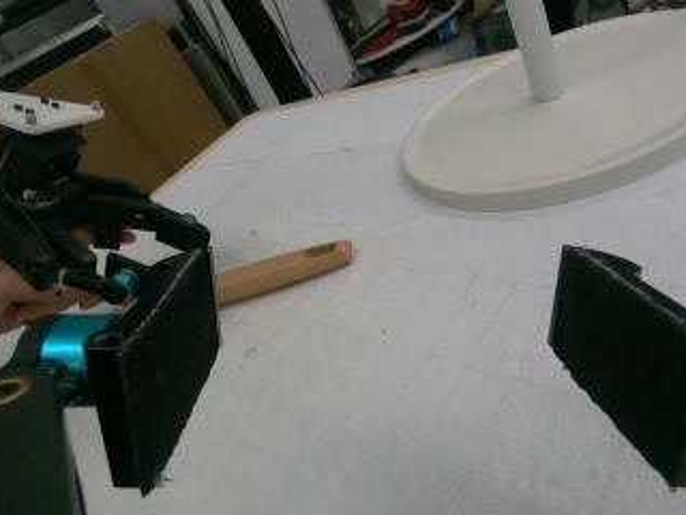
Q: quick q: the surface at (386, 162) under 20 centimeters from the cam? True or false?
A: False
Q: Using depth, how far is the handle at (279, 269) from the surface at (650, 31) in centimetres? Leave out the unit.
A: 28.9
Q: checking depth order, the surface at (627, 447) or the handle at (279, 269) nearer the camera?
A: surface at (627, 447)
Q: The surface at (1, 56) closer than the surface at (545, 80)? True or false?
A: False
